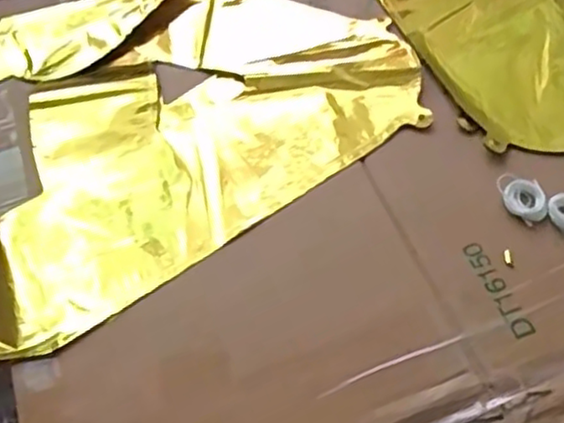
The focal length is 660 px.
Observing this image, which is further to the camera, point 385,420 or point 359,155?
point 359,155

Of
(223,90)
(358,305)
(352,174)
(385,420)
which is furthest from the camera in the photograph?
(223,90)

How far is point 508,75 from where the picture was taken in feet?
1.63

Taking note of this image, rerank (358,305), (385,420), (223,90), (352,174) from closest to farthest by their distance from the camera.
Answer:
1. (385,420)
2. (358,305)
3. (352,174)
4. (223,90)

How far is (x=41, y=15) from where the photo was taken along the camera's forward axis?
548 mm

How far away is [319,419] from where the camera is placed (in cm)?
36.2

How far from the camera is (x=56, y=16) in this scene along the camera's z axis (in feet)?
1.80

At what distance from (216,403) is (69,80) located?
280mm

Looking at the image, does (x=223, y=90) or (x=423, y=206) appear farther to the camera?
(x=223, y=90)

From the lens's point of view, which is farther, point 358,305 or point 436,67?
point 436,67

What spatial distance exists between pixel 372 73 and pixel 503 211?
0.14 meters

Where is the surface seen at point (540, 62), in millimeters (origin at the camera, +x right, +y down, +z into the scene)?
(193, -112, 501)

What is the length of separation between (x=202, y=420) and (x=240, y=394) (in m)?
0.03

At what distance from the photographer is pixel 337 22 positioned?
519 mm

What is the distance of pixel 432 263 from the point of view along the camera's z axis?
1.343 feet

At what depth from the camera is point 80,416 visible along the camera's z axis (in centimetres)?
36.7

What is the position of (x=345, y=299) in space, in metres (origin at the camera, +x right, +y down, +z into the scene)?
(0.038, 0.052, 0.399)

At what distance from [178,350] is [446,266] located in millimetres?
169

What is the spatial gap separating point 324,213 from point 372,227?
32mm

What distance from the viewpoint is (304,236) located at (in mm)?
424

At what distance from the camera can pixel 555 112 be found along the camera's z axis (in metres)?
0.47

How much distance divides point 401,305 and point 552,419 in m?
0.10

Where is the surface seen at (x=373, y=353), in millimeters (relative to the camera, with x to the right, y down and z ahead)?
(51, 80, 379)
